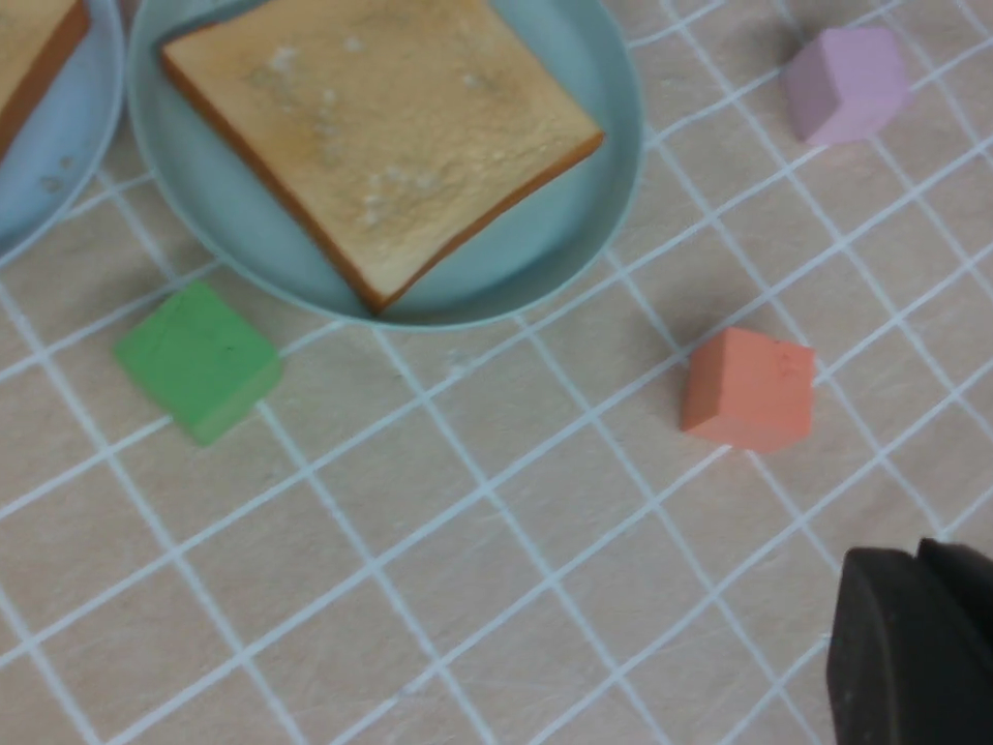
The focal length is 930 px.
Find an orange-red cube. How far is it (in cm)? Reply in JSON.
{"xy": [749, 379], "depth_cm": 33.5}
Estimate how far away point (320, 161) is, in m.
0.330
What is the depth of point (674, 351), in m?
0.368
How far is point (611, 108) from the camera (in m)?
0.380
